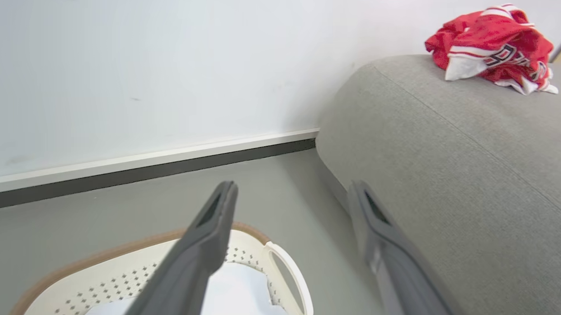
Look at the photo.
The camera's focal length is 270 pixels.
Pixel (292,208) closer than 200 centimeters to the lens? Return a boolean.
True

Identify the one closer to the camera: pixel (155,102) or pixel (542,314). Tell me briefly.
Of the two, pixel (155,102) and pixel (542,314), the one nearest the camera is pixel (542,314).

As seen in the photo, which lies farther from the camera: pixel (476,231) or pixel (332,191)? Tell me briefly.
Of pixel (476,231) and pixel (332,191), the more distant from the viewpoint is pixel (332,191).

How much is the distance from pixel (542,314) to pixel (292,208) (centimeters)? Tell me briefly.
The straight-line distance between pixel (542,314) and pixel (292,208) is 44.6 centimeters.

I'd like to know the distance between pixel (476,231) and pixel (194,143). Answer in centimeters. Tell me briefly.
The estimated distance from pixel (194,143) to pixel (476,231) is 53.5 centimeters.

